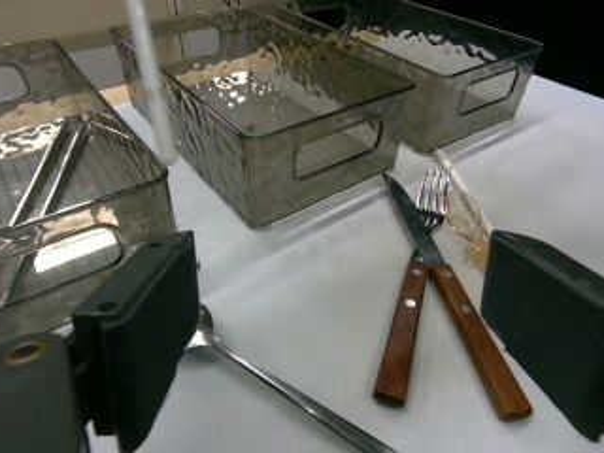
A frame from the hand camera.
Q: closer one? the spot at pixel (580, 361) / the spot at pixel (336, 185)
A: the spot at pixel (580, 361)
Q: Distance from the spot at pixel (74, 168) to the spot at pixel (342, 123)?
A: 9.0 in
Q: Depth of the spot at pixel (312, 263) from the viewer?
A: 10.9 in
